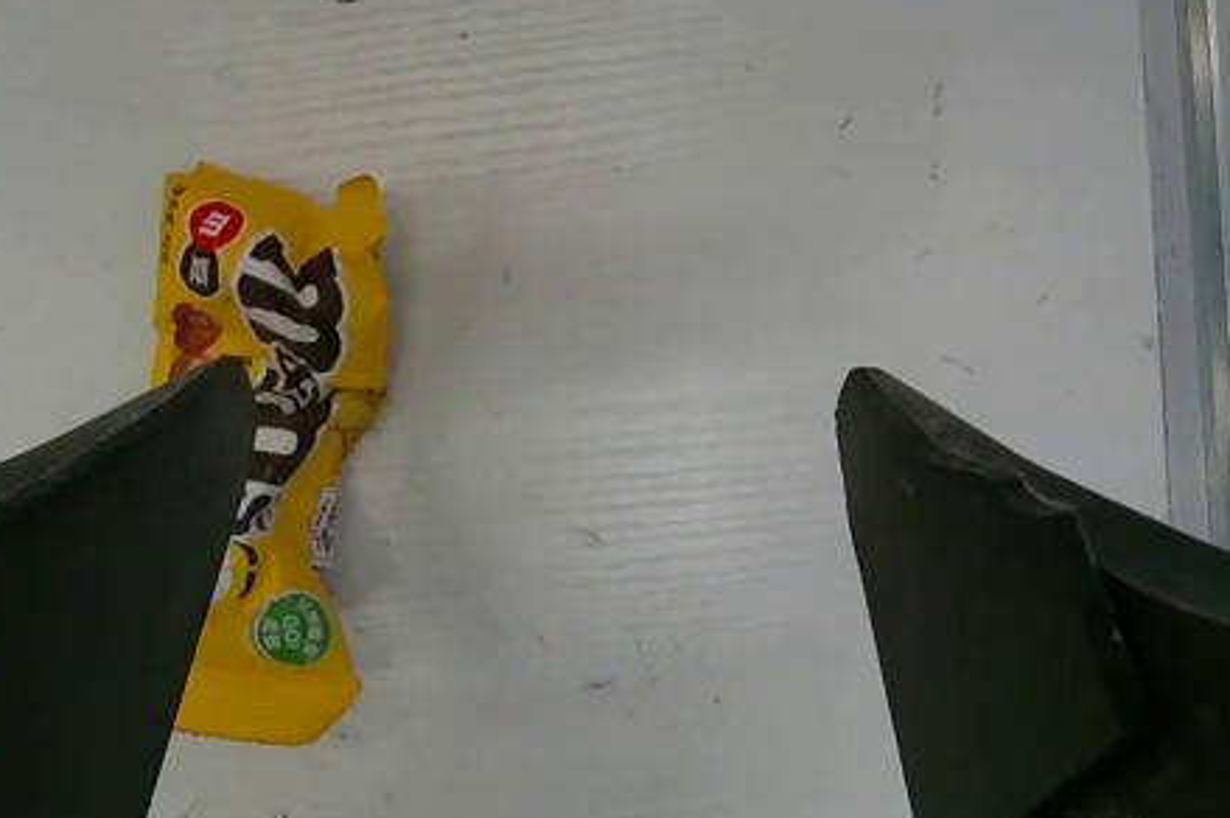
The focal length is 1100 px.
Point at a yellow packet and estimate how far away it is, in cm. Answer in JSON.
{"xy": [273, 284], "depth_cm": 22.7}
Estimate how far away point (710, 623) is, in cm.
26.7
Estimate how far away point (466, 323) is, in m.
0.257
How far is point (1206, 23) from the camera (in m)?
0.266
